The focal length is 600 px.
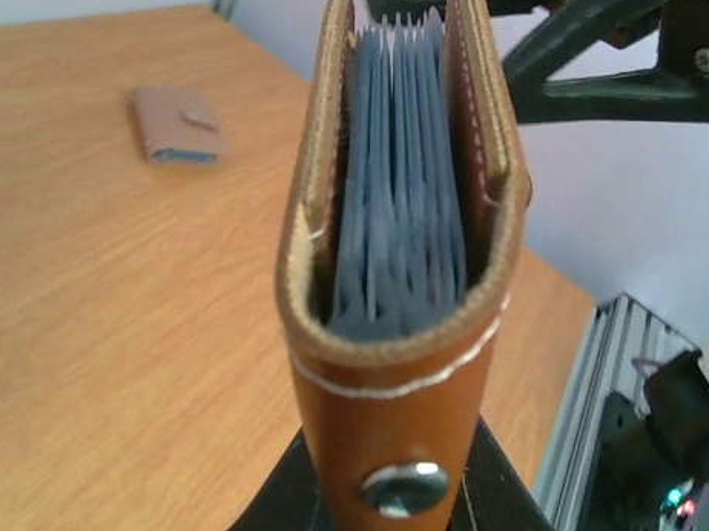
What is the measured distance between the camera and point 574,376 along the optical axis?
644mm

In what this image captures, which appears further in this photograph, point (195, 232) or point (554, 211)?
point (554, 211)

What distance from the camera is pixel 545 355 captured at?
2.127 ft

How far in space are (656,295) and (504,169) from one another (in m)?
0.85

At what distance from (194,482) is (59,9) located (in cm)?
57.2

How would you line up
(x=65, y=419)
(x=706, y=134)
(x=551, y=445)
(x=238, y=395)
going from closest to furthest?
(x=65, y=419) → (x=238, y=395) → (x=551, y=445) → (x=706, y=134)

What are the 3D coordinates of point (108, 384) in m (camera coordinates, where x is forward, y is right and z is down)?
(0.423, -0.167, 0.080)

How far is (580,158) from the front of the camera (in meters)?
0.75

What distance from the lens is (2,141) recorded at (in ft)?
1.74

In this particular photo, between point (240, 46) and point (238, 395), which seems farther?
point (240, 46)

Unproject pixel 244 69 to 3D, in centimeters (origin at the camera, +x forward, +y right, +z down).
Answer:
(79.3, -14.6, -26.1)

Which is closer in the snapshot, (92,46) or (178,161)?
(178,161)

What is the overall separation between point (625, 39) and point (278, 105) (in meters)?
0.62

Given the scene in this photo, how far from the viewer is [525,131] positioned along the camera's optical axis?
30.43 inches

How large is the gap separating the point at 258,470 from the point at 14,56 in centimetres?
49.0

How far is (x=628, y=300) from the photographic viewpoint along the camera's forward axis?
80.5 centimetres

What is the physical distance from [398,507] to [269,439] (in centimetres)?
41.4

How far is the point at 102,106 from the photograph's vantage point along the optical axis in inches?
24.36

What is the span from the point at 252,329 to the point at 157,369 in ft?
0.28

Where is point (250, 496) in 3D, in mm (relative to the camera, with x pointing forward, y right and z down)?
(412, -68, 152)

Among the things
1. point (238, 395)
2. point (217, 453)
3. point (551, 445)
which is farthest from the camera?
point (551, 445)

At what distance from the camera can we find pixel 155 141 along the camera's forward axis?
589 millimetres

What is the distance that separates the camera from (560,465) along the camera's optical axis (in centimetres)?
54.8
